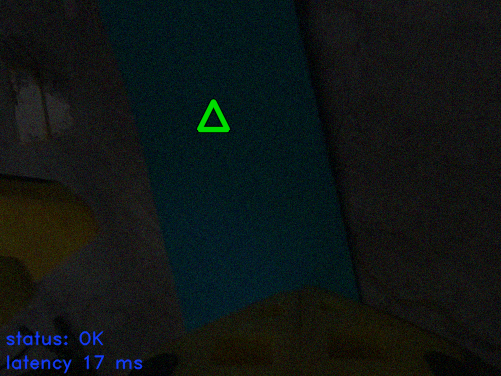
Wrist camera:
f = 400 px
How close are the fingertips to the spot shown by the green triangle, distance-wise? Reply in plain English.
Distance from the fingertips to the spot shown by the green triangle: 54 millimeters.
